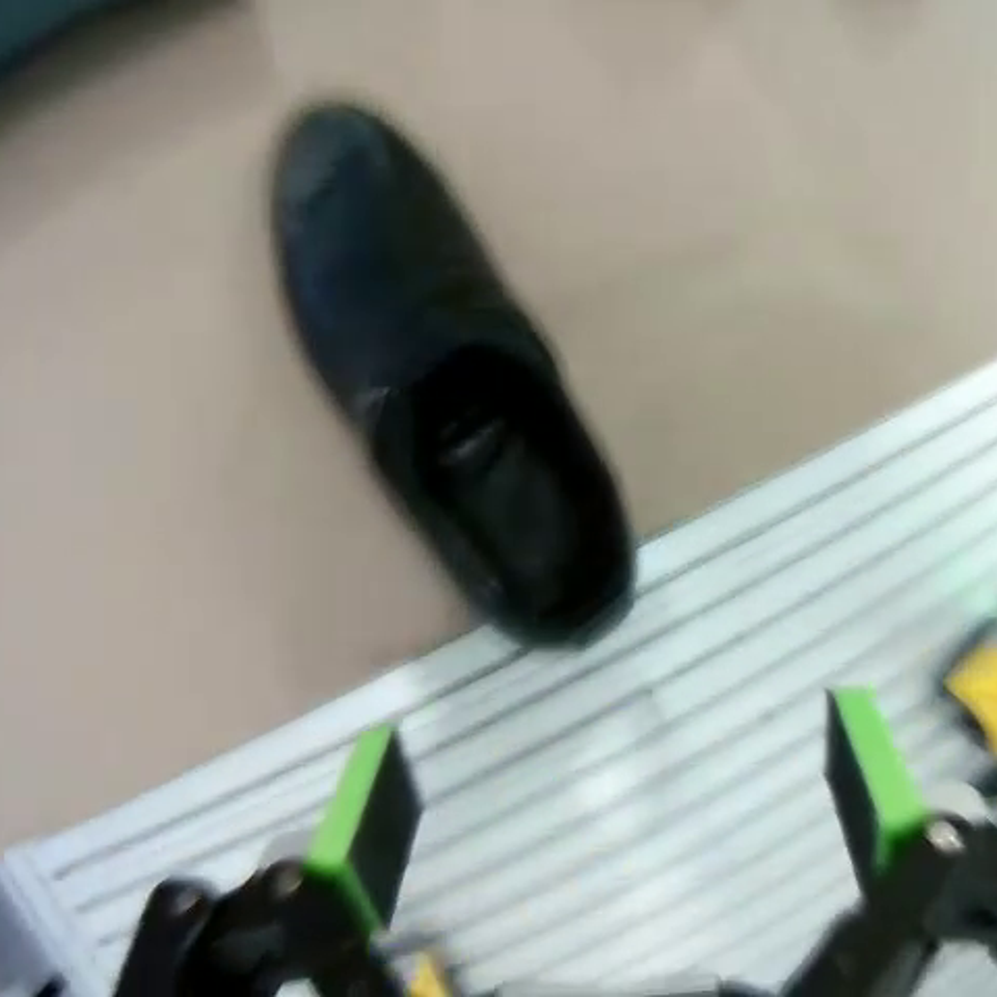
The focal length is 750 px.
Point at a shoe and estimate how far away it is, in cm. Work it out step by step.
Location: (416, 333)
Edge pixels: (358, 430), (533, 322)
Apparent size = √((533 - 358)² + (430 - 322)²) = 206 px
Real size ≈ 7.5 cm
Distance = focal length · real size / apparent size = 750 · 7.5 / 206 = 27.3 cm
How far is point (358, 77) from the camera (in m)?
0.332
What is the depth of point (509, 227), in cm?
34.8
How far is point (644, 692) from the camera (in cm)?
49.4
